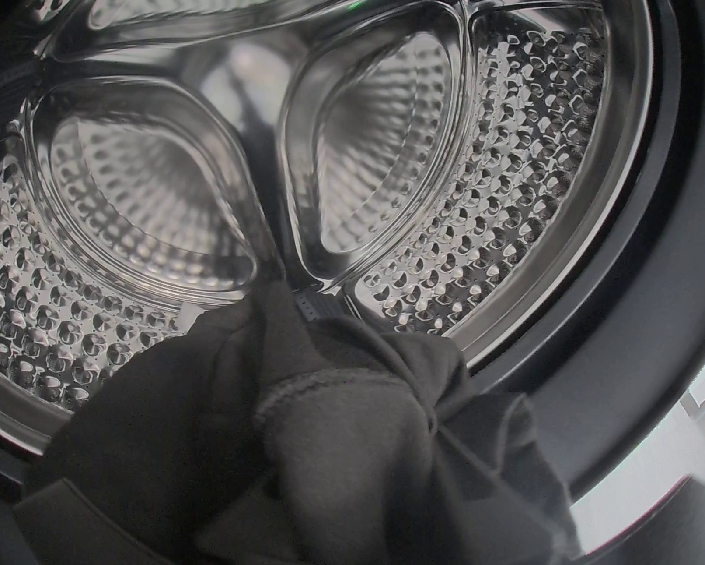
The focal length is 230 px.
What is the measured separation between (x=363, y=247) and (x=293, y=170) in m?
0.142

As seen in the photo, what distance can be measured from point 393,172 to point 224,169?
198mm

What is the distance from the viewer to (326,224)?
0.915ft

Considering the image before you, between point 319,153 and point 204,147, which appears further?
point 319,153

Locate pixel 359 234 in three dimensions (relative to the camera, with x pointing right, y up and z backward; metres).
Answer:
(0.009, 0.065, -0.308)

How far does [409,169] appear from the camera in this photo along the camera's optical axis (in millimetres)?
273

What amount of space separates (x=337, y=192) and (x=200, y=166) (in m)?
0.149

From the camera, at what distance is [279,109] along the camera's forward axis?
16.5 centimetres

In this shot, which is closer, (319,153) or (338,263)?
(319,153)

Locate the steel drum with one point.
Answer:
(154,194)

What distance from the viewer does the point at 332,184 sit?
249mm

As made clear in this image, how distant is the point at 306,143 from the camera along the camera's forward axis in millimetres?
198

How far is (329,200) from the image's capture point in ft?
0.854

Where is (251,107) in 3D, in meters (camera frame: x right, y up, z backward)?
(-0.085, 0.145, -0.156)

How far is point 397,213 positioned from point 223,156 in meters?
0.217

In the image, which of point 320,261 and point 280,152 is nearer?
point 280,152

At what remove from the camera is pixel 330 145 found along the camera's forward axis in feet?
0.710

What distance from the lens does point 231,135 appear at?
0.167 m
